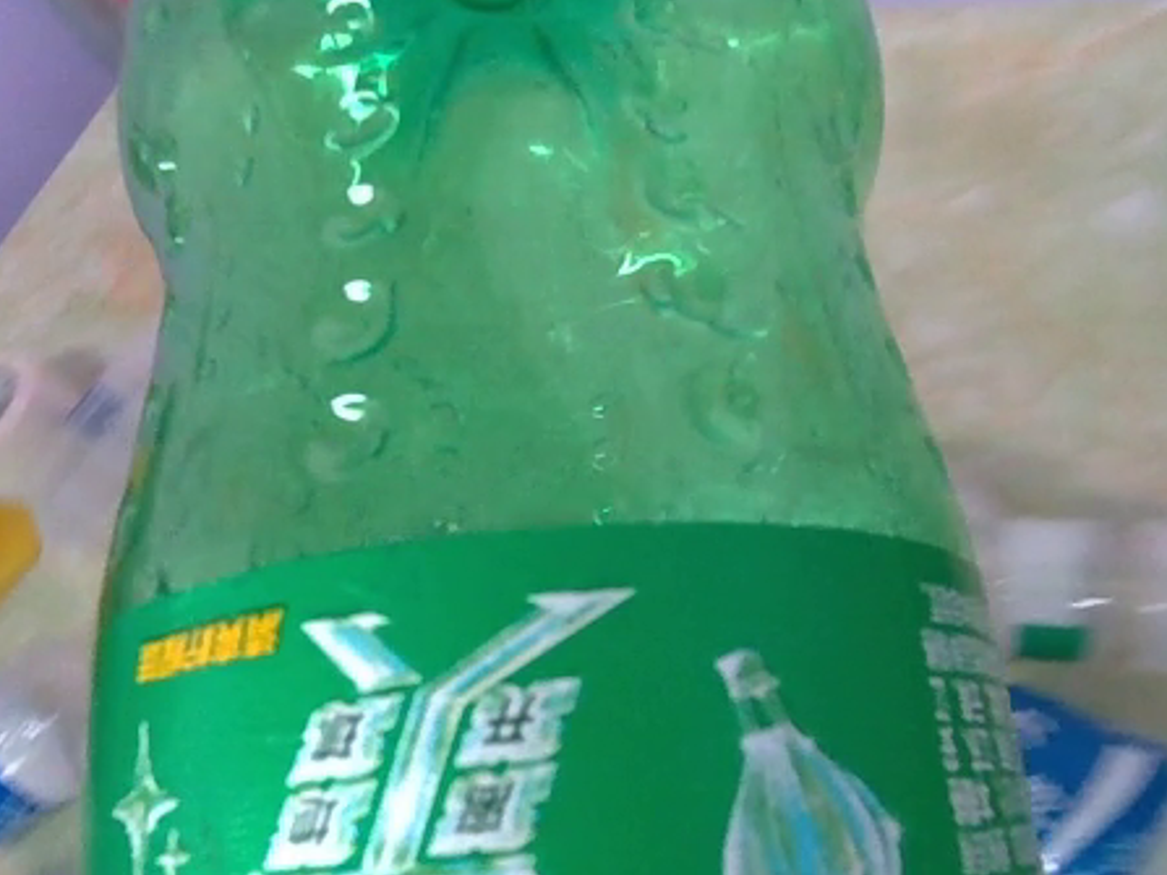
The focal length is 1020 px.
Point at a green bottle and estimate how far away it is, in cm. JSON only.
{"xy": [560, 790], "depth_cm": 5.1}
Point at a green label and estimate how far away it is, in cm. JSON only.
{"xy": [612, 842], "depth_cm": 5.0}
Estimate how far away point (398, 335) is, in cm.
6.5
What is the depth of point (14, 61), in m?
0.703
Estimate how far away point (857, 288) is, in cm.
7.7
